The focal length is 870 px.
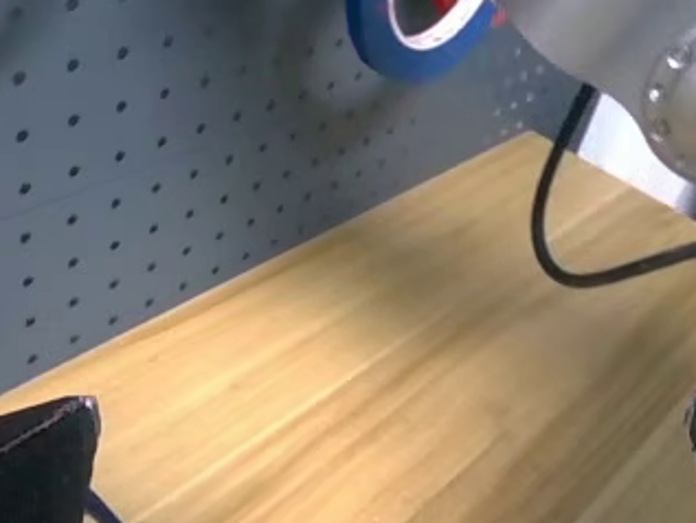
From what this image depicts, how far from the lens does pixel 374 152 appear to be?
0.54 meters

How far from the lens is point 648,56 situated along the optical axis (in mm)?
258

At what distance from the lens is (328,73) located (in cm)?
46.0

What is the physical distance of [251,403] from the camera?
1.379ft

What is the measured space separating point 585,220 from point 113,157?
14.63 inches

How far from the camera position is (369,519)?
37.8 cm

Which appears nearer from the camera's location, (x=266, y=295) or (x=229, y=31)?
(x=229, y=31)

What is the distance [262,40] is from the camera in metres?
0.41

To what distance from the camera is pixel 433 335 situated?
48.8cm

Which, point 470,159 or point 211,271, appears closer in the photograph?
point 211,271

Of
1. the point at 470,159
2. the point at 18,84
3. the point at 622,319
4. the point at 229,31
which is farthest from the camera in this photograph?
the point at 470,159

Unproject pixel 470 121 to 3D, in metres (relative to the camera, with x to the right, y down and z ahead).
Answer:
(0.086, -0.098, 0.629)

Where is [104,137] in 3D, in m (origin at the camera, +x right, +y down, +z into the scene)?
(-0.102, -0.051, 0.361)

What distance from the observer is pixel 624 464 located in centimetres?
43.6

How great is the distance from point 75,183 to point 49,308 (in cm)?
6.5

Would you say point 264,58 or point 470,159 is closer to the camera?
point 264,58

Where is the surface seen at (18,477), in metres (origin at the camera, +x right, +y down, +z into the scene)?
(-0.031, 0.021, 0.079)

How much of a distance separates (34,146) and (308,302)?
19.6 centimetres

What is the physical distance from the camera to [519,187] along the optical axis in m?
0.65

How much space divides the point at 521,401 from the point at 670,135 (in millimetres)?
226

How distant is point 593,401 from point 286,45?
24.8 centimetres

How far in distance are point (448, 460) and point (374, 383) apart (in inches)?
2.31

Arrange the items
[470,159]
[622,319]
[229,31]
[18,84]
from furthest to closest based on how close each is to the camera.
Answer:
[470,159] → [622,319] → [229,31] → [18,84]
